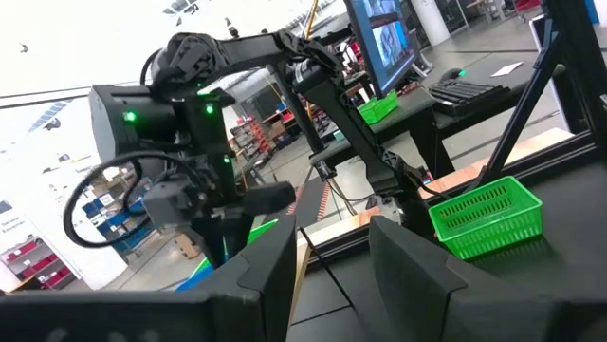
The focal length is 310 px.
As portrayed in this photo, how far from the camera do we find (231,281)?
2.43 inches

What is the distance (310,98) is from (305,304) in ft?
1.376

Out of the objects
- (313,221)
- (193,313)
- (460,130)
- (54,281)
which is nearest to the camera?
(193,313)

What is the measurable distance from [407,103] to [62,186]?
193.50 inches

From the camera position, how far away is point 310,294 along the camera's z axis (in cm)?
66.9

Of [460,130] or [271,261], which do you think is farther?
[460,130]

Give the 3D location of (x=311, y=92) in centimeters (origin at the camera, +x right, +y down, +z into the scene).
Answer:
(0.9, -14.5, 54.8)

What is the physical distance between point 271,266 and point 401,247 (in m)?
0.034

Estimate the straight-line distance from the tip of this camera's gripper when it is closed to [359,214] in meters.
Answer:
0.758

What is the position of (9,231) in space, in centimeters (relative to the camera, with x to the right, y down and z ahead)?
(-385.3, 74.2, 394.5)

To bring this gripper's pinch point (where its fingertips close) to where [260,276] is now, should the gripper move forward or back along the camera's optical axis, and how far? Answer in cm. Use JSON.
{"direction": "back", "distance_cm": 4.6}

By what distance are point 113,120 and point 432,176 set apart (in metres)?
0.999

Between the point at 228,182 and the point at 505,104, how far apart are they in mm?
940

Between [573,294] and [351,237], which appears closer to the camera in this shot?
[573,294]

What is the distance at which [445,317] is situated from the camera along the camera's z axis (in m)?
0.059

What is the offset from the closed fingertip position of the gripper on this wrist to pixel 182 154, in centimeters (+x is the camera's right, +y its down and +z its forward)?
(-14.9, -4.1, 23.5)

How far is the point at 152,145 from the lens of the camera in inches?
12.43

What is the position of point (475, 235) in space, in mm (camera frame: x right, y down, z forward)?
(277, 100, 499)

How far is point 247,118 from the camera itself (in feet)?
15.129

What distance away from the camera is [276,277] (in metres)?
0.069

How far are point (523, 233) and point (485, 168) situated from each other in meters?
0.168

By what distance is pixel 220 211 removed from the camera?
1.166 ft

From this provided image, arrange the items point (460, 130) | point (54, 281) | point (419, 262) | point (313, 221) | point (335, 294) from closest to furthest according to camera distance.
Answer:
point (419, 262), point (335, 294), point (460, 130), point (313, 221), point (54, 281)

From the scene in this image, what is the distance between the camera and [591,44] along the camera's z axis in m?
0.494

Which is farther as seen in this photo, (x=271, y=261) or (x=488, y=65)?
(x=488, y=65)

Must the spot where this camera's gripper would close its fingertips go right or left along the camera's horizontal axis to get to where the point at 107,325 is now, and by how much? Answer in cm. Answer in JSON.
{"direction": "left", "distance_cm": 3.4}

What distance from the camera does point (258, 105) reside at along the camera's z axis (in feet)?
15.226
